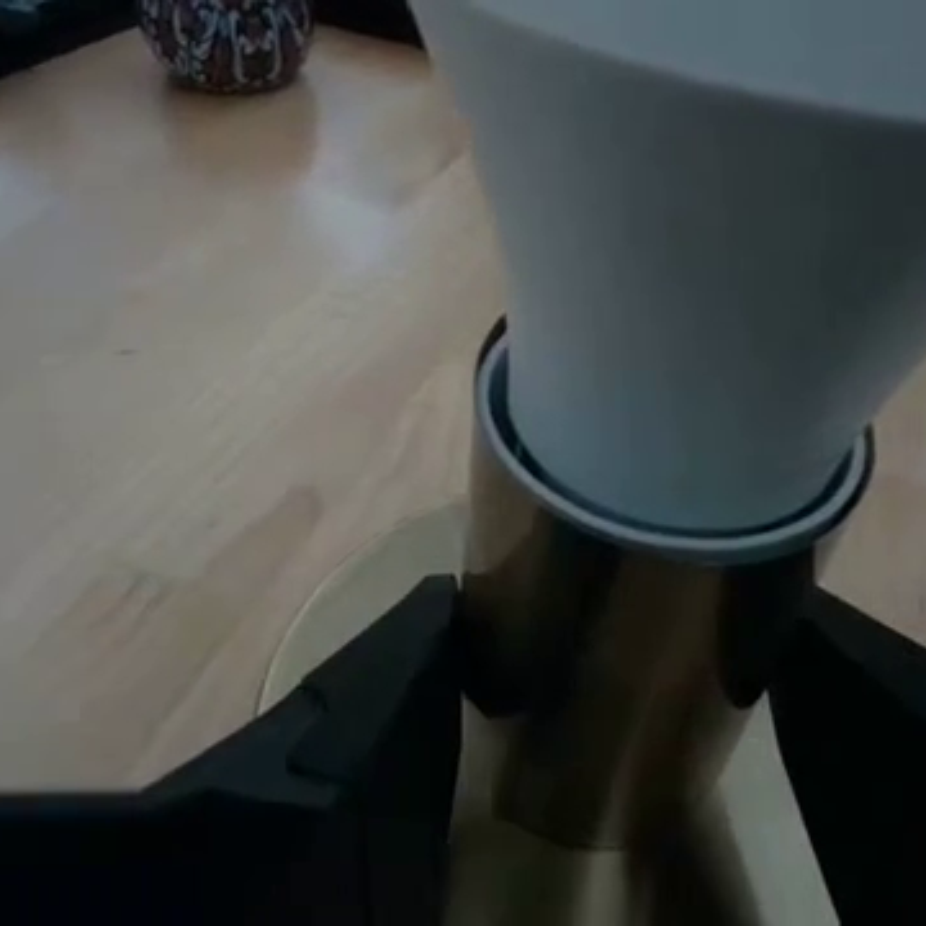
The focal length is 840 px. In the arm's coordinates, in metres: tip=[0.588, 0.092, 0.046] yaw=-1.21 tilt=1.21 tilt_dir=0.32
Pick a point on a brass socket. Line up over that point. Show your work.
Brass socket: at (626, 641)
Spot straight below the gripper: (584, 722)
Offset right in the image: about -0.005 m (measured parallel to the ground, though from here the point appears right of the landing spot)
Offset up in the image: about -0.022 m (measured parallel to the ground, though from here the point appears above the landing spot)
Image right, in the arm's axes = (cos(yaw), sin(yaw)) = (cos(-1.21), sin(-1.21)) = (0.353, -0.936)
Image up, in the arm's axes = (-sin(yaw), cos(yaw)) = (0.936, 0.353)
Move = offset right * image right + offset up * image up = -0.005 * (0.353, -0.936) + (-0.022) * (0.936, 0.353) = (-0.022, -0.003) m
Goal = tip + move = (0.588, 0.092) + (-0.022, -0.003) = (0.566, 0.089) m
Length of the move = sqrt((-0.022)^2 + (-0.003)^2) = 0.022 m
Already lined up (within 0.02 m)? 0.022 >= 0.02, so no
